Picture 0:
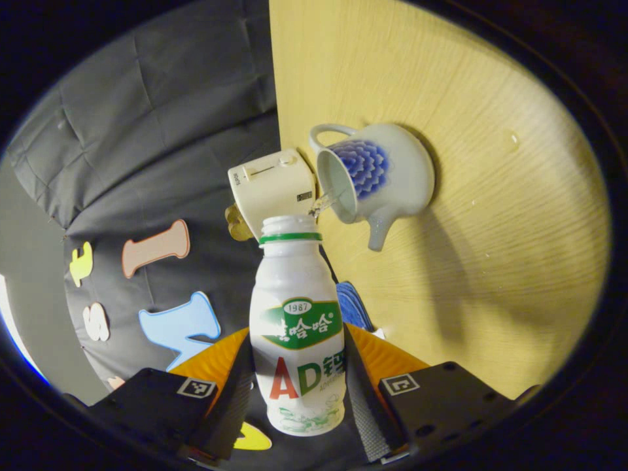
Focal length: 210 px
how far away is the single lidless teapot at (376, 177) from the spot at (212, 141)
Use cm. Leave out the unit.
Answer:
65.5
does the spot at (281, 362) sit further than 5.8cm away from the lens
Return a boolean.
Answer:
True
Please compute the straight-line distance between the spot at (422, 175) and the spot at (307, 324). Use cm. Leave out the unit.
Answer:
11.2
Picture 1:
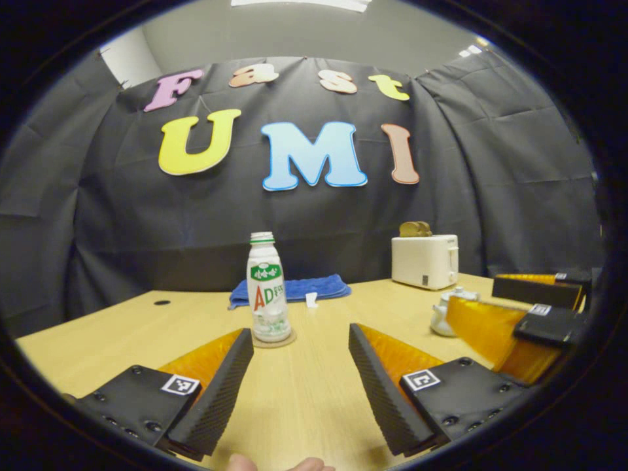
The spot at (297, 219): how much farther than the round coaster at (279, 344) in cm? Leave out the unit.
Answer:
37.5
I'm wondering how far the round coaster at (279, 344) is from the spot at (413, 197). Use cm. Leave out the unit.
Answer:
76.4
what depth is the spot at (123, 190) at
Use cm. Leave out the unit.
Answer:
58.3
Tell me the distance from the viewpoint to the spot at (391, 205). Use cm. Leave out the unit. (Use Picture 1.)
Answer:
76.0
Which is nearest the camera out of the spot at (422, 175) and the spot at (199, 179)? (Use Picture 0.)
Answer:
spot at (422, 175)
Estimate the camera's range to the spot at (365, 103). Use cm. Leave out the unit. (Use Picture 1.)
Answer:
76.7
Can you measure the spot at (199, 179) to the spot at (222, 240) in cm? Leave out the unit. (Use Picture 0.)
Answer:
26.4
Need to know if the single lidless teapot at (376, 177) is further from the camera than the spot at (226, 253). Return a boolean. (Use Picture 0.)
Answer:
False
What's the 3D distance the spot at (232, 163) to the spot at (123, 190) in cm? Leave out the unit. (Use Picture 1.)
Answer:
51.2
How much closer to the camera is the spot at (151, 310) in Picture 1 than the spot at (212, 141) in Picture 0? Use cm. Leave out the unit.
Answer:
11.5
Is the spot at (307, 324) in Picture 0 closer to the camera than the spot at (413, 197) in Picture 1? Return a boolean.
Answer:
True
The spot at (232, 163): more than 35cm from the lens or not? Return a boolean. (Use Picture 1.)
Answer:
True
